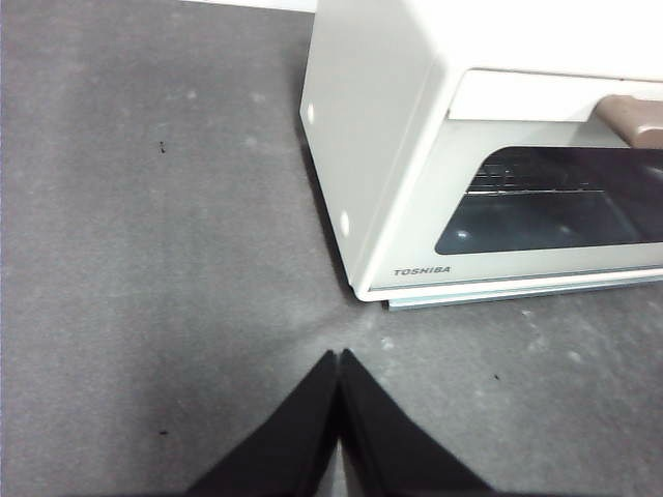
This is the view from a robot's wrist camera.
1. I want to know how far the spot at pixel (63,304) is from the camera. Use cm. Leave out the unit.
30.5
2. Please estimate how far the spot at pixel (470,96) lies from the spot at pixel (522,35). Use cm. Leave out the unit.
3.2
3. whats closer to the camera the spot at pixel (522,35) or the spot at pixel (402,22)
spot at pixel (522,35)
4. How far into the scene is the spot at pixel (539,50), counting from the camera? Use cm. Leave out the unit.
19.3
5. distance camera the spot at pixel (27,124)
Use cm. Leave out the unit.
40.5
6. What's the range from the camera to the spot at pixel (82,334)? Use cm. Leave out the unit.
29.5
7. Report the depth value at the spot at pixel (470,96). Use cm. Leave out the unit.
19.9
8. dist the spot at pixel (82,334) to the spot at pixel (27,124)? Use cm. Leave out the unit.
22.2
